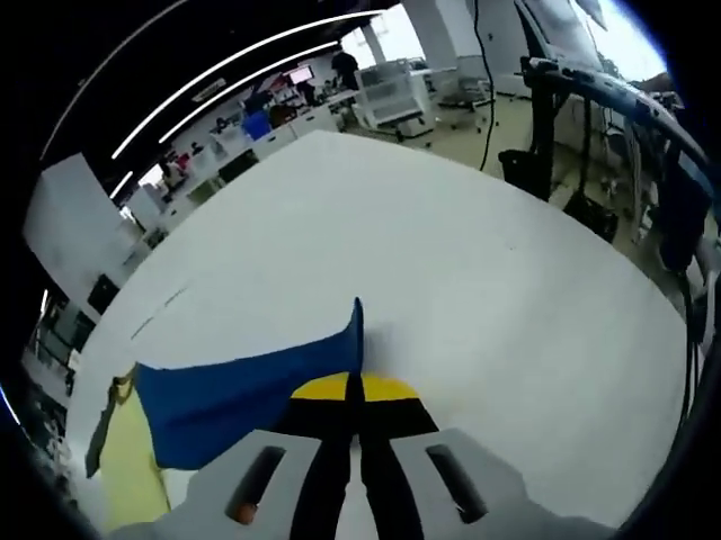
Taking depth into account, what's the distance between point (239, 142) and point (221, 438), in cm?
239.4 centimeters
Taking depth into account, what's the distance between point (174, 270) and point (419, 185), in cm?
57.5 centimeters
Taking depth into account, what's the distance between point (213, 452) and point (432, 396), in cm?
19.3 centimeters
